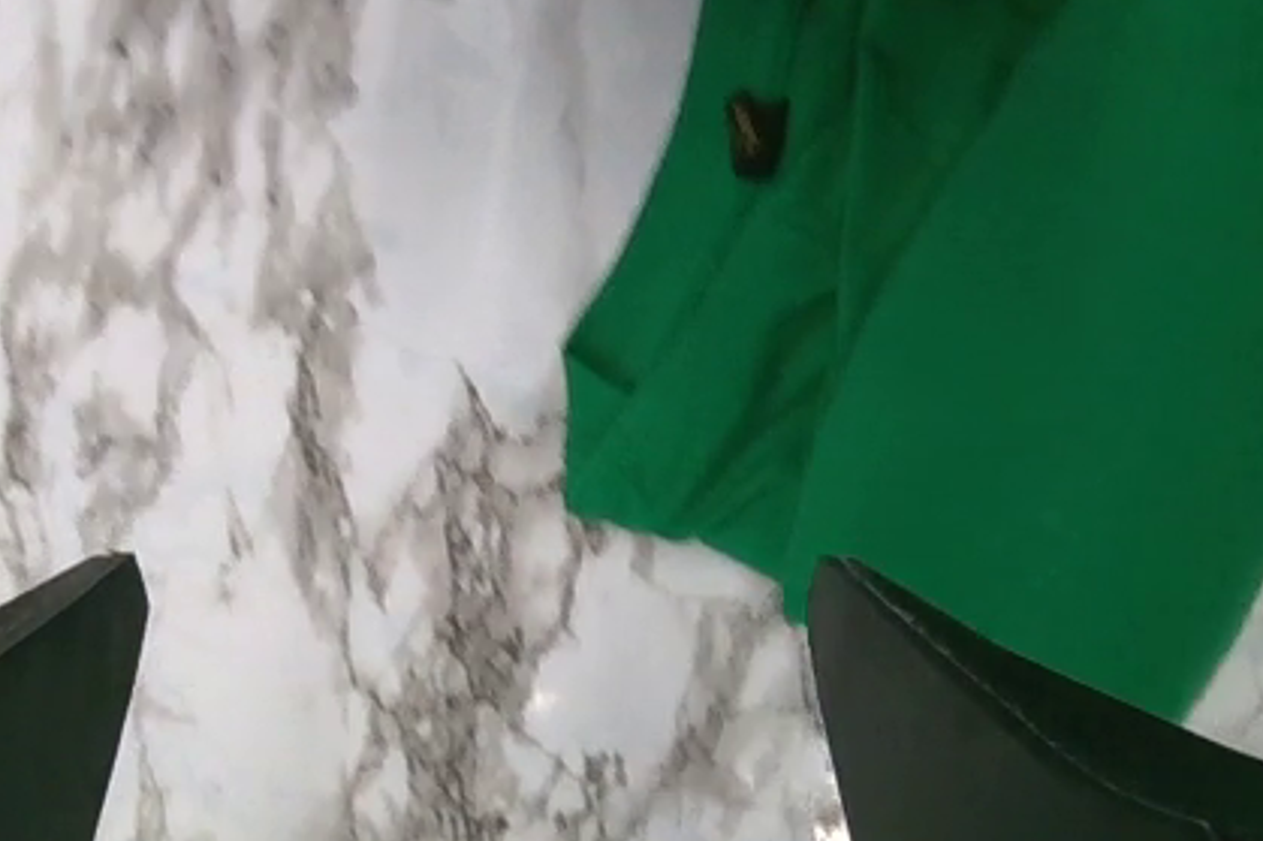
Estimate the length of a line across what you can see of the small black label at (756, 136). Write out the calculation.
Actual span ≈ 1.9 cm
Endpoints: (756, 94), (756, 182)
Apparent span = 182 − 94 = 88 px
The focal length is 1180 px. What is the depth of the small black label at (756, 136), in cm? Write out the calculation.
Distance from the camera = focal length × actual span / apparent span = 1180 × 1.9 / 88 = 25.5 cm
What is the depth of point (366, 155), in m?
0.32
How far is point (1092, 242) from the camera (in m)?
0.20
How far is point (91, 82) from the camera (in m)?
0.36
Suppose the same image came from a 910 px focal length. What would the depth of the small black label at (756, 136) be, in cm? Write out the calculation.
Distance from the camera = focal length × actual span / apparent span = 910 × 1.9 / 88 = 19.6 cm
